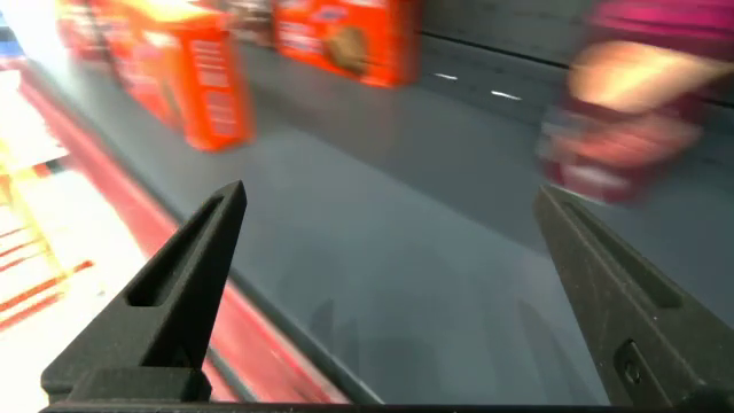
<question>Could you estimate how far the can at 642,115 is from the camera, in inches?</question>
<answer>10in or so.</answer>
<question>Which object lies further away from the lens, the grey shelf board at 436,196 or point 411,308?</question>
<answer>The grey shelf board at 436,196, I'd say.</answer>
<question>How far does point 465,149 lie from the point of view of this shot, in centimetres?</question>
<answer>Estimated at 33cm.</answer>
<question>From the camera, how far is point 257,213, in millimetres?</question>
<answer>Roughly 260mm from the viewpoint.</answer>
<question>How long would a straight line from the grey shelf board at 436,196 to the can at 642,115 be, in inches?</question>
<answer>~6in</answer>
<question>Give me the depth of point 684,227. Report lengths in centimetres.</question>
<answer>Roughly 26cm.</answer>
